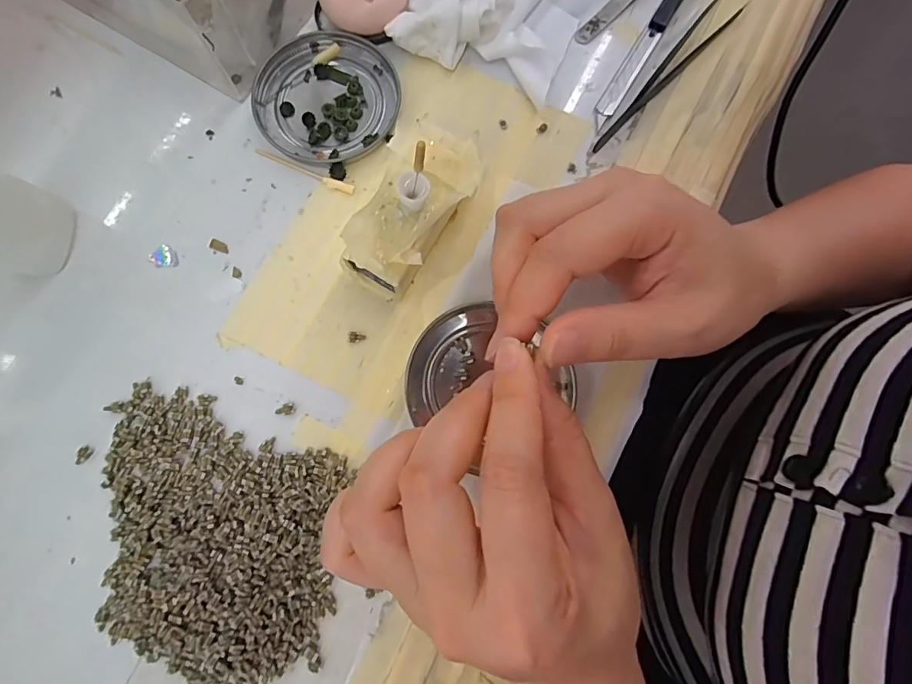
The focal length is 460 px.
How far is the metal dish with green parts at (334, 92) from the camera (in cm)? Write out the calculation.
Opposite edges: (250, 99), (401, 99)
Physical size ≈ 8.4 cm
Apparent size = 401 - 250 = 151 px
Distance = focal length · physical size / apparent size = 460 · 8.4 / 151 = 25.6 cm
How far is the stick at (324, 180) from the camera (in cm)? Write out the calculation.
Opposite edges: (256, 153), (354, 191)
Physical size ≈ 5.7 cm
Apparent size = √((354 - 256)² + (191 - 153)²) = 105 px
Distance = focal length · physical size / apparent size = 460 · 5.7 / 105 = 25.0 cm
